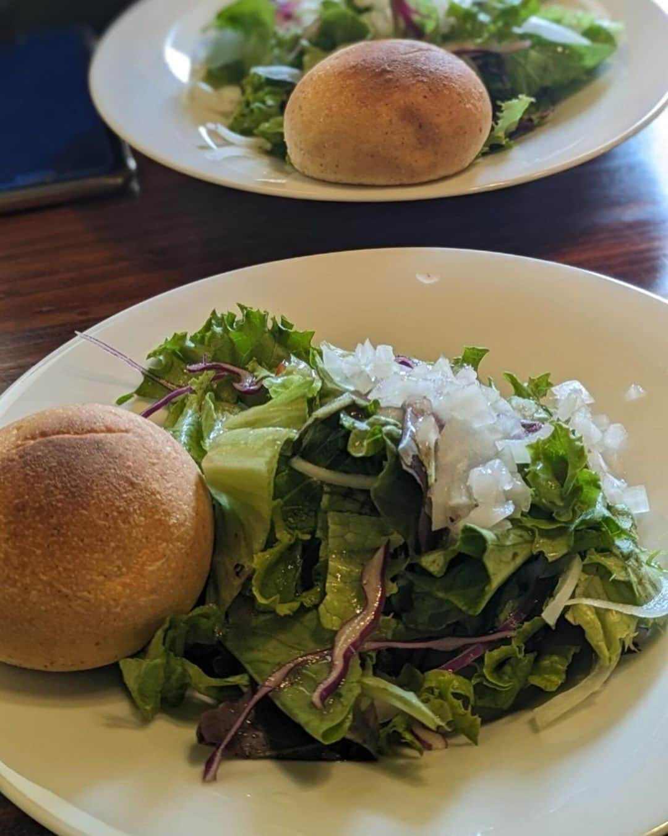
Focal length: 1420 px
[INFO] farthest of the lettuce leaf located at <228, 348> and the round bread roll located at <386, 115>: The round bread roll
[INFO] closer one (the sliced white onion located at <332, 475>, point <70, 100>): The sliced white onion located at <332, 475>
[INFO] measured depth of point <10, 320>: 0.518 metres
[INFO] the shredded red cabbage located at <355, 626> depth estimate: 0.358 metres
[INFO] the shredded red cabbage located at <355, 626>–the round bread roll located at <386, 115> distance: 0.231 metres
[INFO] point <39, 659> z-depth: 0.350 metres
[INFO] distance from camera to point <101, 372>: 0.436 metres
